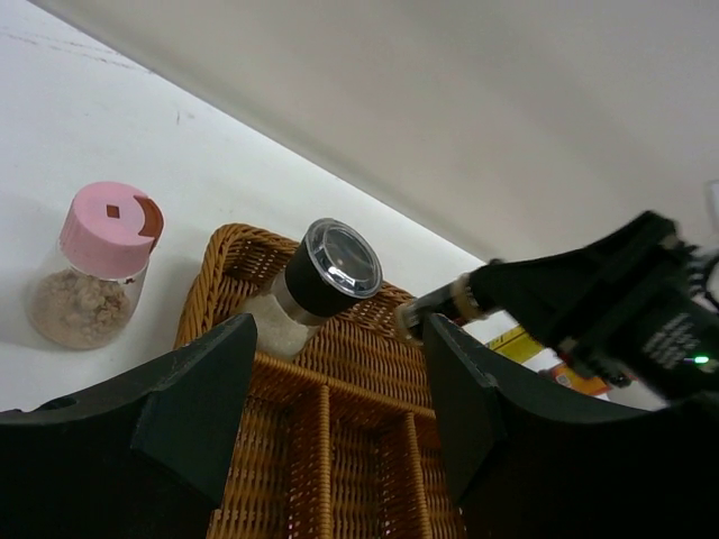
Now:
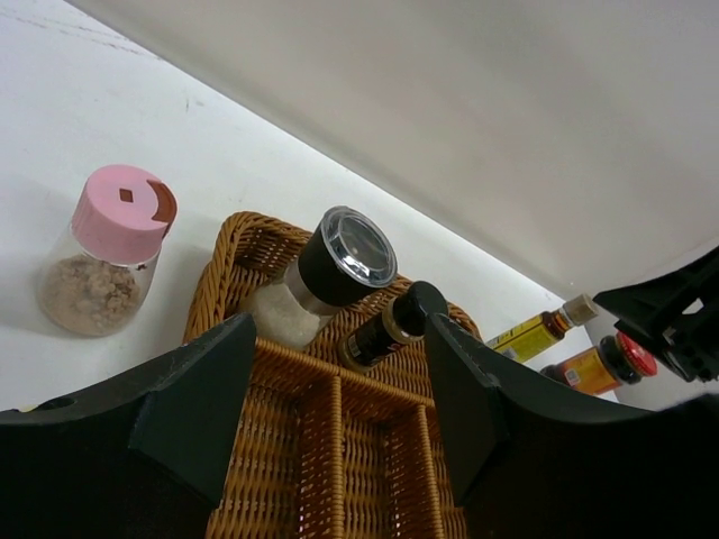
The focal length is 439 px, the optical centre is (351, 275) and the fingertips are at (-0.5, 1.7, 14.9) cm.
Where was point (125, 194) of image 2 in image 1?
[112, 210]
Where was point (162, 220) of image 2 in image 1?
[148, 235]
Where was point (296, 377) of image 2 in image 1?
[285, 387]
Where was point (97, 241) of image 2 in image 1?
[84, 257]
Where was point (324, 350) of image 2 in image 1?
[313, 359]
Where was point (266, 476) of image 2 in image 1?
[256, 485]
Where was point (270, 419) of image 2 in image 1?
[260, 428]
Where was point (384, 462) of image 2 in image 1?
[374, 469]
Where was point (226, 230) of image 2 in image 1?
[214, 243]
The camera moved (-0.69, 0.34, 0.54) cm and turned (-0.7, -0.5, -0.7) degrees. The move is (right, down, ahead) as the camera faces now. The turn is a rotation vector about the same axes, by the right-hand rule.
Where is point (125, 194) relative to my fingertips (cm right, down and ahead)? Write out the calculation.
Match in image 1: (112, 210)
Lens distortion: small
Corrected for the turn = (112, 210) rotated by (0.7, 0.5, 0.7) degrees = (117, 202)
Parallax in x = 117 − 125 = -8 px, too small to triangulate
Depth ≈ 23.5 cm
Right of the camera = (x − centre x) × depth ÷ focal length = (125 − 351) × 23.5 ÷ 439 = -12.1 cm
Down from the camera = (y − centre y) × depth ÷ focal length = (194 − 275) × 23.5 ÷ 439 = -4.3 cm
From the fingertips = (right, down, depth) − fingertips = (-12.1, -4.3, 23.5) − (-0.5, 1.7, 14.9) = (-11.6, -6.0, 8.6) cm
Would the fingertips close on that exact spot? no
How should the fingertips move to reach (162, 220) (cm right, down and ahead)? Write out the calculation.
Match in image 1: (148, 235)
Lens distortion: small
Corrected for the turn = (148, 235) rotated by (0.7, 0.5, 0.7) degrees = (153, 227)
Parallax in x = 153 − 162 = -9 px, too small to triangulate
Depth ≈ 24.0 cm
Right of the camera = (x − centre x) × depth ÷ focal length = (162 − 351) × 24.0 ÷ 439 = -10.3 cm
Down from the camera = (y − centre y) × depth ÷ focal length = (220 − 275) × 24.0 ÷ 439 = -3.0 cm
From the fingertips = (right, down, depth) − fingertips = (-10.3, -3.0, 24.0) − (-0.5, 1.7, 14.9) = (-9.8, -4.7, 9.1) cm
Would the fingertips close on that exact spot? no
